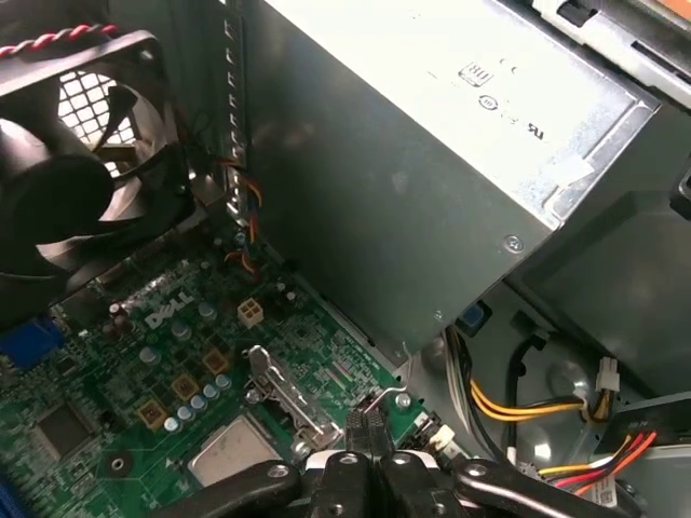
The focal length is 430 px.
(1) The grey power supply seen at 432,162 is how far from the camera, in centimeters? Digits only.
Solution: 13.1
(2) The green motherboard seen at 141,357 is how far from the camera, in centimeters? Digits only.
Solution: 21.0
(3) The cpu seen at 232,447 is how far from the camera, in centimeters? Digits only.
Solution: 19.8
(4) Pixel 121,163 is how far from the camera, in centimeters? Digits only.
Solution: 18.1
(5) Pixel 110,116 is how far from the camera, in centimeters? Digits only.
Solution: 14.0
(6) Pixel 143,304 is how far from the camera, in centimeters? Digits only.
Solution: 22.5
